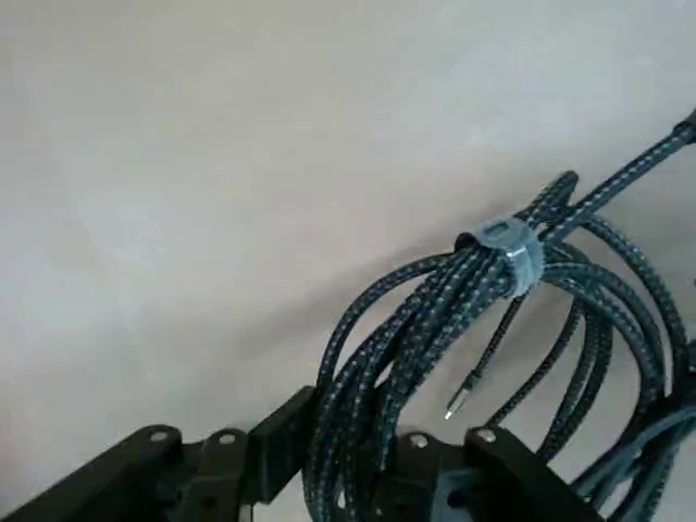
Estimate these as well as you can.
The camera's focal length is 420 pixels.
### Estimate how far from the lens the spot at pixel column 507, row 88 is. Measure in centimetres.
26.7 cm.

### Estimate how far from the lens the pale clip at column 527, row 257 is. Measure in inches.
4.4 in.

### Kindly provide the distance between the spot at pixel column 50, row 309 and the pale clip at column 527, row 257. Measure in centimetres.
30.3 cm.

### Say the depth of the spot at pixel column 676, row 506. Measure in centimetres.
27.9 cm.

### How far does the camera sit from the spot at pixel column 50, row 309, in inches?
11.1 in.

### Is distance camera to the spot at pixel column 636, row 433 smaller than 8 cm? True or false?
False.

